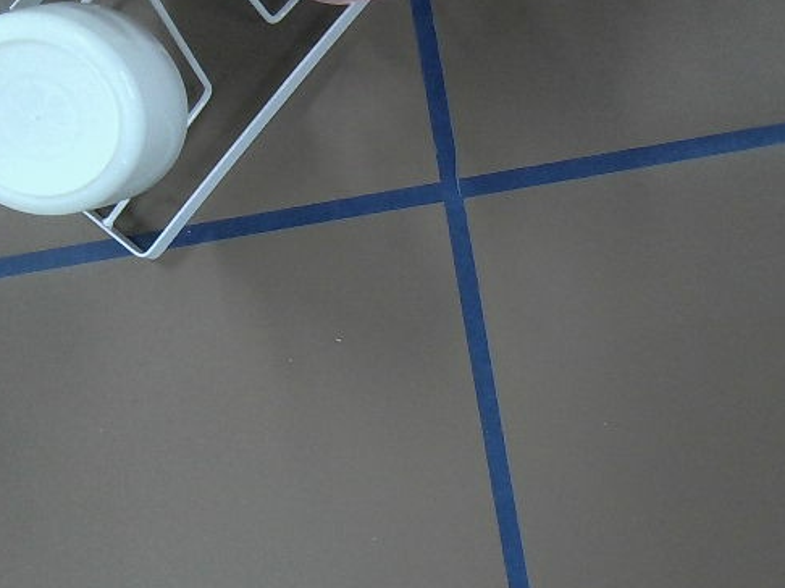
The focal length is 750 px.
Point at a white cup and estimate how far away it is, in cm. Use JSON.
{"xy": [62, 110], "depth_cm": 21.7}
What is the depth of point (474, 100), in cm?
37.0
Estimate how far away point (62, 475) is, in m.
0.378
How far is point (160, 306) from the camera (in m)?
0.376
